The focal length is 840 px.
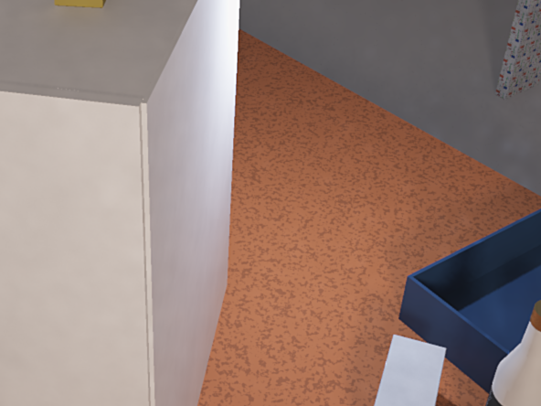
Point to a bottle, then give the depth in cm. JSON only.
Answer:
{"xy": [521, 394], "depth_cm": 83.9}

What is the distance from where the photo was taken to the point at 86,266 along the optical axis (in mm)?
600

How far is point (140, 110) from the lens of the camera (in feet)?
1.711

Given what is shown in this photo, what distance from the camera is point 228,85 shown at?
2.997 ft

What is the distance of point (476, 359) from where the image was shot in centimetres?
102.2

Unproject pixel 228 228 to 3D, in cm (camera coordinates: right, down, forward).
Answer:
(-5.5, 3.2, 107.9)

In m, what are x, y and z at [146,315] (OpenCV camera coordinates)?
(-0.092, 0.084, 0.624)

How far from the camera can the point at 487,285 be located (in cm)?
118.2

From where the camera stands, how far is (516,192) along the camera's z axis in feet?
4.529

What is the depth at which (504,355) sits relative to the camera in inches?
38.59

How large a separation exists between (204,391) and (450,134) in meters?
1.884

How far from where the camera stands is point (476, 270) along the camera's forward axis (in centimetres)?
117.9

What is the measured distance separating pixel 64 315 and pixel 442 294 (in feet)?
2.143
